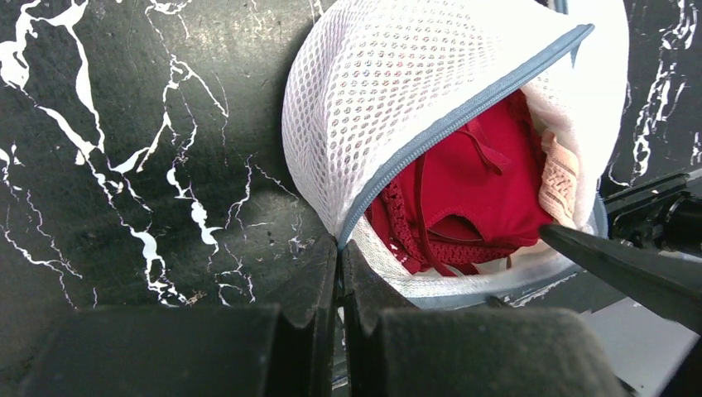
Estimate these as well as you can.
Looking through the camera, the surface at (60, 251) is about 0.19 m away.
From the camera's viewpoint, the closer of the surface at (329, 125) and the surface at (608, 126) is the surface at (329, 125).
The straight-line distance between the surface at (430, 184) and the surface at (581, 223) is 0.09 m.
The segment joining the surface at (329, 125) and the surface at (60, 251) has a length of 0.17 m.
